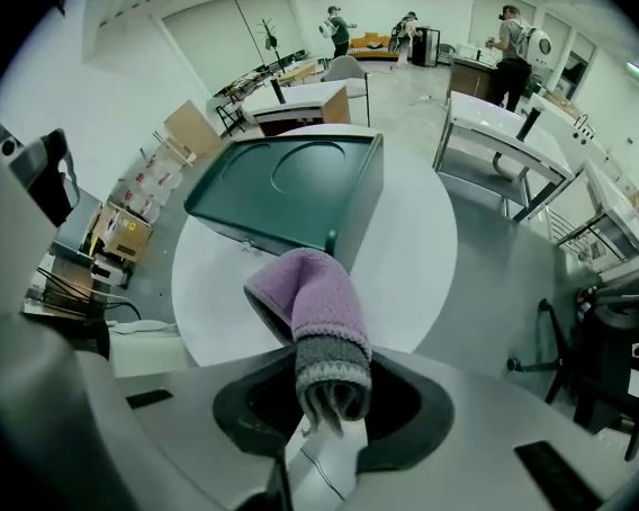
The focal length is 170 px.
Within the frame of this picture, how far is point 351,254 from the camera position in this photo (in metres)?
0.168

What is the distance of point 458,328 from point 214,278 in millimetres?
1022

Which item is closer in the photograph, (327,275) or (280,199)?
(327,275)

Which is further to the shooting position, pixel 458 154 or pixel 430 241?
pixel 458 154

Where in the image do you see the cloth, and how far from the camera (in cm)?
[308,299], 9.9 cm

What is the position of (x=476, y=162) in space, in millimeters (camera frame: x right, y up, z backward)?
(962, 600, -734)

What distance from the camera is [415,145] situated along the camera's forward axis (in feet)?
4.746

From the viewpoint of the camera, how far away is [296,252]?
0.130 meters

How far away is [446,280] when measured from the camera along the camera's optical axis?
0.490 feet

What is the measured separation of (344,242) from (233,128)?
3.868 meters

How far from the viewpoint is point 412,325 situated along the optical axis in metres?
0.145

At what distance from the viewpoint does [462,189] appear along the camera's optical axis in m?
0.903

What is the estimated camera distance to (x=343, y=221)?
4.91 inches

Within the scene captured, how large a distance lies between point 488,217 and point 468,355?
2.821ft

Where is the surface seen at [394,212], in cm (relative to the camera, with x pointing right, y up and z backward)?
(9.3, 5.5, -19.7)

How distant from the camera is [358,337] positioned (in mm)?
74

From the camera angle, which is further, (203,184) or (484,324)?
(484,324)

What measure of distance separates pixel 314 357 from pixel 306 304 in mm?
33
